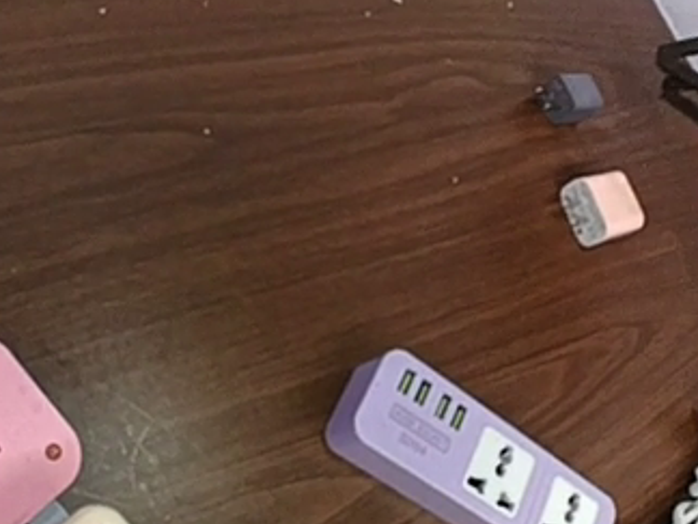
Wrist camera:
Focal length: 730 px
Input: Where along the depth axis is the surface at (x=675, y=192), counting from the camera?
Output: 53.3 cm
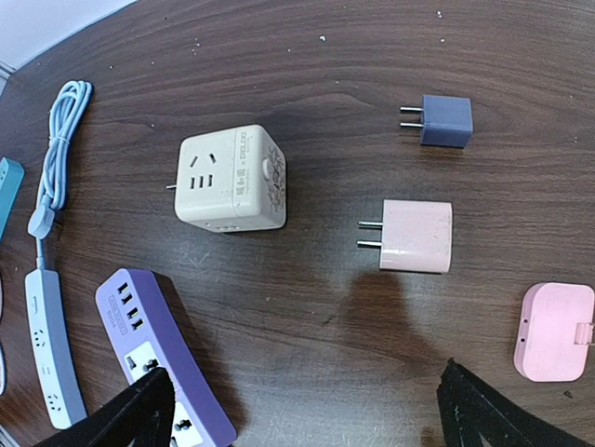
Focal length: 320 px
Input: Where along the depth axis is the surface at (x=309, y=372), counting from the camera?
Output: 19.9 cm
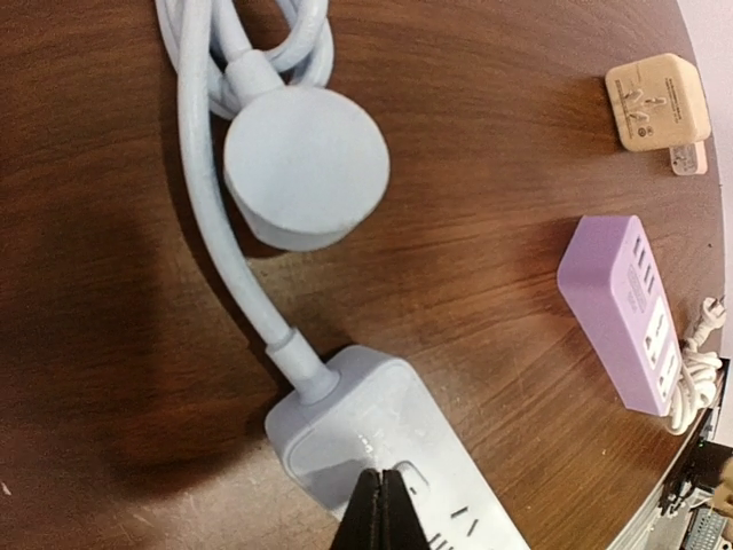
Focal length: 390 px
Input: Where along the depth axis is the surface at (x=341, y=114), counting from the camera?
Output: 7.9 cm
